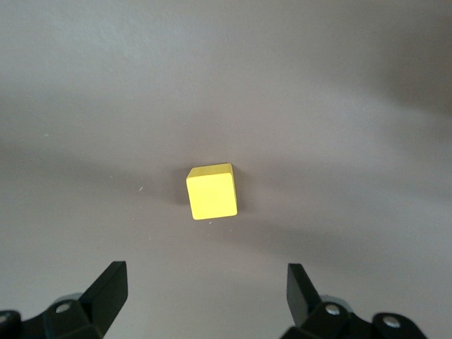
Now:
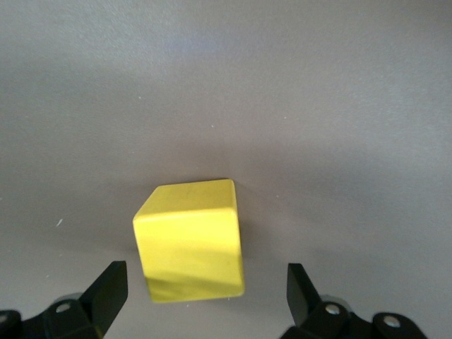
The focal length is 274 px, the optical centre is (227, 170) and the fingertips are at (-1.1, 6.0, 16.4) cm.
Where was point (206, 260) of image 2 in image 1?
[218, 198]
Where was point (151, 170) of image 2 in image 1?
[189, 160]
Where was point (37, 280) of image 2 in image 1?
[127, 222]
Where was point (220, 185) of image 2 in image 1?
[225, 165]
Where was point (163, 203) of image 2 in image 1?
[198, 172]
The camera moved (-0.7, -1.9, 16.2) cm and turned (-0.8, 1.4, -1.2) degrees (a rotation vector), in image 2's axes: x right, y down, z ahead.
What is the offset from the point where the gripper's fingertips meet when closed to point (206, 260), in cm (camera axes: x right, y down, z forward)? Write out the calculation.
Same point in image 1: (218, 198)
Lens distortion: small
With the camera's turn undone = (218, 198) rotated by (0.8, -1.4, 1.2) degrees = (211, 194)
Shift in y = 194 - 260 = -66 px
Pixels from centre = 194 - 170 = 24 px
Depth = (focal length · move down - pixels from centre · move ahead) / shift = (274 · (-1.9) - 24 · 16.2) / (-66) = (-520.6 - 388.8) / (-66) = -909.4 / (-66) = 13.8 cm
Right of the camera = (x - centre x) · depth / focal length = (206 - 227) · 13.8 / 274 = -1.1 cm
Down from the camera = (y - centre y) · depth / focal length = (260 - 170) · 13.8 / 274 = 4.5 cm
From the fingertips = (right, down, depth) - fingertips = (-1.1, 4.5, 13.8) - (-1.1, 6.0, 16.4) = (0.0, -1.5, -2.6) cm
Between the fingers? maybe
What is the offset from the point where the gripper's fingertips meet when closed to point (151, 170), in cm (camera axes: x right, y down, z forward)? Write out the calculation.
Same point in image 1: (189, 160)
Lens distortion: small
With the camera's turn undone = (189, 160) rotated by (0.8, -1.4, 1.2) degrees = (182, 155)
Shift in x = 182 - 151 = 31 px
Pixels from centre = 182 - 227 = -45 px
Depth = (focal length · move right - pixels from centre · move ahead) / shift = (274 · (-0.7) - (-45) · 16.2) / 31 = (-191.8 - (-729)) / 31 = 537.2 / 31 = 17.3 cm
Right of the camera = (x - centre x) · depth / focal length = (151 - 227) · 17.3 / 274 = -4.8 cm
Down from the camera = (y - centre y) · depth / focal length = (170 - 170) · 17.3 / 274 = 0.0 cm
From the fingertips = (right, down, depth) - fingertips = (-4.8, 0.0, 17.3) - (-1.1, 6.0, 16.4) = (-3.7, -6.0, 0.9) cm
Between the fingers? no
